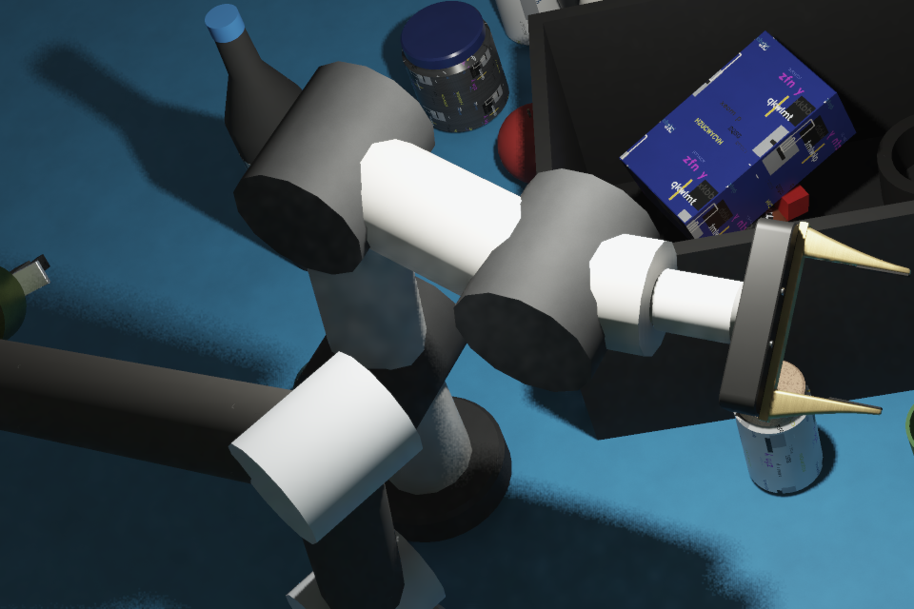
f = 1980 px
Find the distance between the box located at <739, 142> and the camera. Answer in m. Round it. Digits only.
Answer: 1.6
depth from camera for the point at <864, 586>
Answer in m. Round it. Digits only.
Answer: 1.5
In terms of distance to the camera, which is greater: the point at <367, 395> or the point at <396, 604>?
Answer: point at <396, 604>
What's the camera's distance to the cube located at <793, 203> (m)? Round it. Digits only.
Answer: 1.7
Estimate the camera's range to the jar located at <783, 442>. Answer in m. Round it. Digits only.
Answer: 1.5
